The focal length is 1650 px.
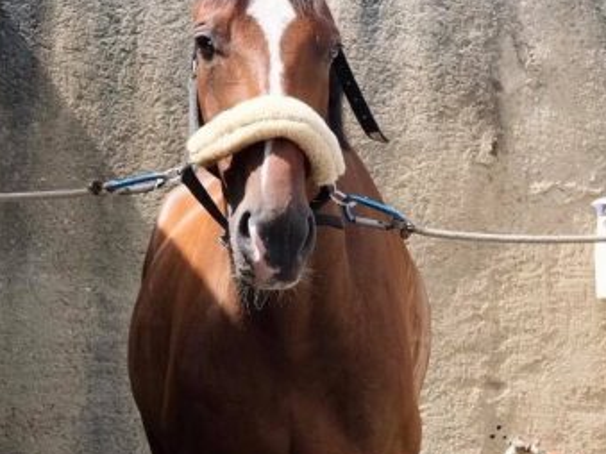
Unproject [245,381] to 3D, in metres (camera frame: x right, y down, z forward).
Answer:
(-0.12, 0.32, 3.45)

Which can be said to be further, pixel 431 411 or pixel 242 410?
pixel 431 411

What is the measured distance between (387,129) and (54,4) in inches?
48.5

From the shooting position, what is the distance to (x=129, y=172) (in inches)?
224

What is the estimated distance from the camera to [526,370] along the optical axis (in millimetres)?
5759

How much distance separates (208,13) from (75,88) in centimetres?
252

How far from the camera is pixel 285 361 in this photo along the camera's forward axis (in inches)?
135

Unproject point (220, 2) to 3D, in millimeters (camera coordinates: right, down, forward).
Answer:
(-160, -434, 3219)

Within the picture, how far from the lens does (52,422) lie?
5.57 metres

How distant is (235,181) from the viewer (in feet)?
10.0

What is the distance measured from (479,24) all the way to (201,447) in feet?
8.88

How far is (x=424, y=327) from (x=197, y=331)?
113cm

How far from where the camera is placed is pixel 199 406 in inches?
139

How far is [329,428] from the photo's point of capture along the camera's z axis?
3.51 m

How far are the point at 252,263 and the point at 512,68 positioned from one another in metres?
3.13

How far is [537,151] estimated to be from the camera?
5.83 m

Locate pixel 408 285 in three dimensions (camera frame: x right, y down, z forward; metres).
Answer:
(0.25, 0.14, 4.08)

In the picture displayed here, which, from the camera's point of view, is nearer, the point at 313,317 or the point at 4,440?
the point at 313,317

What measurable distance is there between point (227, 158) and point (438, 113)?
2.82 m

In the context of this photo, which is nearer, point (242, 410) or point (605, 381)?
point (242, 410)

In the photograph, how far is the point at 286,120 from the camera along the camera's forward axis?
9.74 feet
